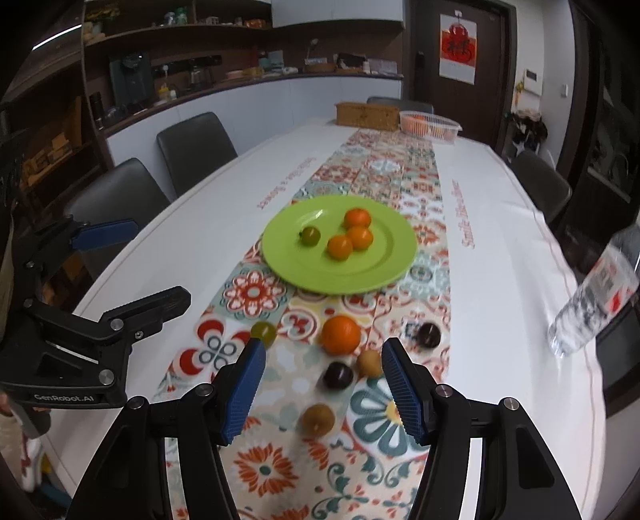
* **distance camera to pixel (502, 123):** 142 centimeters
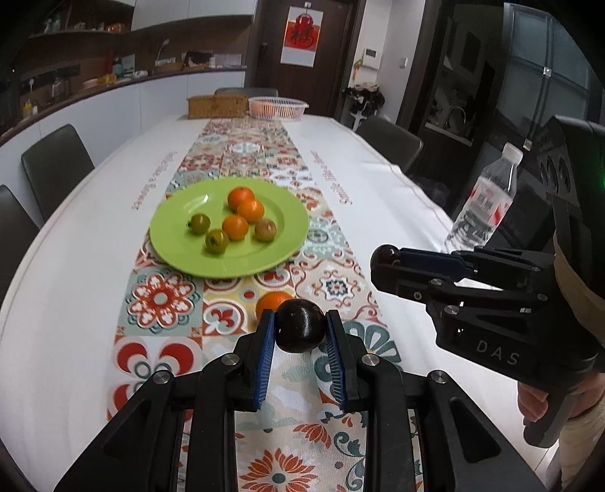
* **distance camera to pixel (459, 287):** 10 centimeters
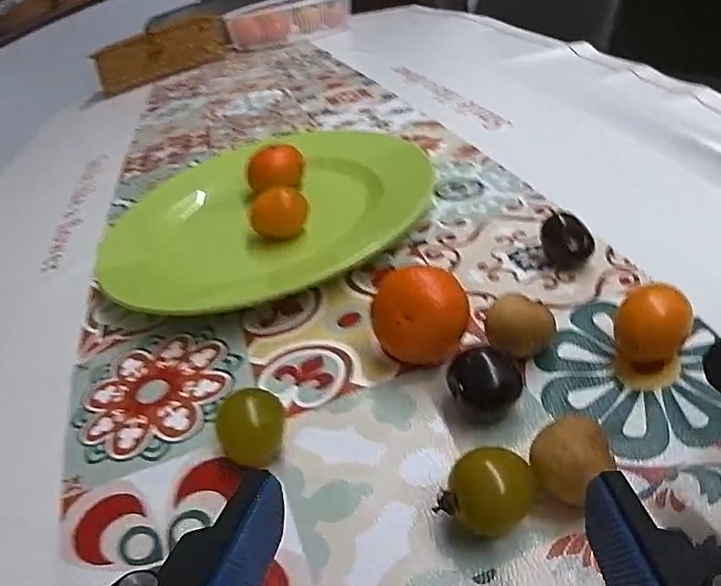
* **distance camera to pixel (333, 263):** 26 centimeters
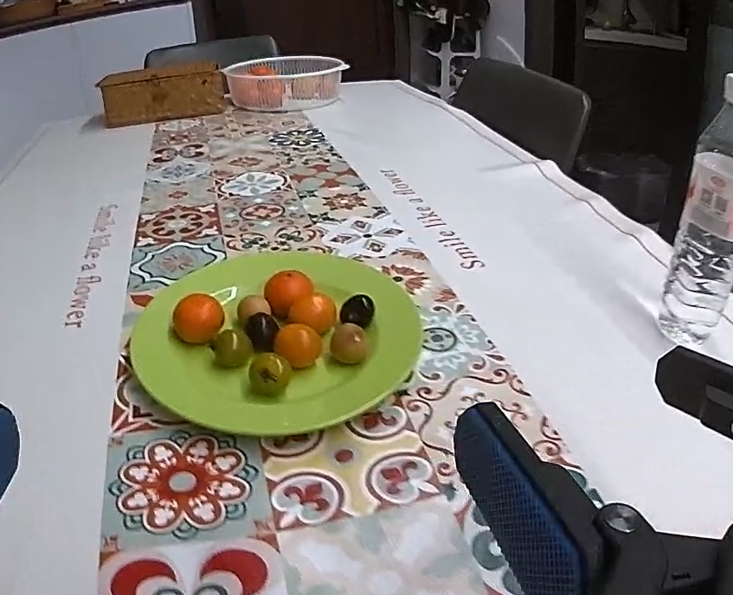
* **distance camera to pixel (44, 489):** 27 centimeters
